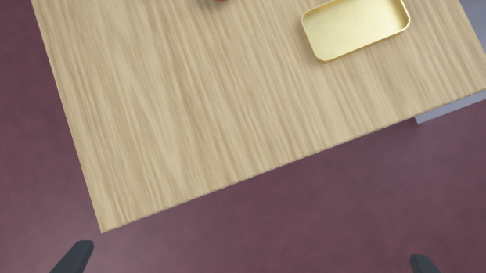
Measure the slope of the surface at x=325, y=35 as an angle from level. around 0°
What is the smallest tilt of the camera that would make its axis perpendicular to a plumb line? around 81°
